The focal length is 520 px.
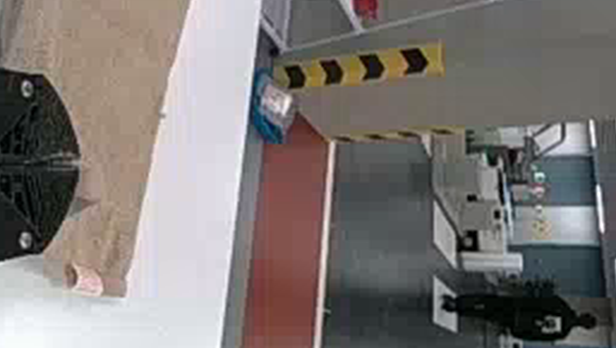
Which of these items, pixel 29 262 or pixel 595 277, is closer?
pixel 29 262

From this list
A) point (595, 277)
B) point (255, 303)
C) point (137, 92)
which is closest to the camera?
point (137, 92)

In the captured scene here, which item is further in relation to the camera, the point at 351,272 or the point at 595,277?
the point at 595,277

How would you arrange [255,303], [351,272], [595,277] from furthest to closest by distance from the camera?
[595,277] > [351,272] > [255,303]

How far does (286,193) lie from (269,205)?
0.682 feet

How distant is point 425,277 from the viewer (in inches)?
236.07

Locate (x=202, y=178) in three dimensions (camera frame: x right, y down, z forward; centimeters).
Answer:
(-11.4, 0.5, 55.1)

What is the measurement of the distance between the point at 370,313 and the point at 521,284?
1068.8cm

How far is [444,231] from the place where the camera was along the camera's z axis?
7.468m

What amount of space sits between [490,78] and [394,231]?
8.637 feet

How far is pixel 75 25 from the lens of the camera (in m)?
0.387

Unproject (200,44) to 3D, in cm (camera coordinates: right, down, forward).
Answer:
(-11.8, -14.1, 55.6)

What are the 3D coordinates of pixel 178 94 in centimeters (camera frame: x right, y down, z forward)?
(-13.3, -8.1, 52.0)

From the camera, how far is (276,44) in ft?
8.093

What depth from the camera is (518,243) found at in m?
13.816

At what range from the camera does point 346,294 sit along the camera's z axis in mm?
3526

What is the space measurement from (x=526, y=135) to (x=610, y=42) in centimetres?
936.8

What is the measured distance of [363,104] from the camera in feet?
8.757

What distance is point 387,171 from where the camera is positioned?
4665 mm

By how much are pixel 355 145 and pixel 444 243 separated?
4.022 metres

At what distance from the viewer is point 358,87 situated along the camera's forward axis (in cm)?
249.9

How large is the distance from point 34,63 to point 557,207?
1477.2 centimetres

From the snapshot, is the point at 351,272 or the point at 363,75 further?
the point at 351,272
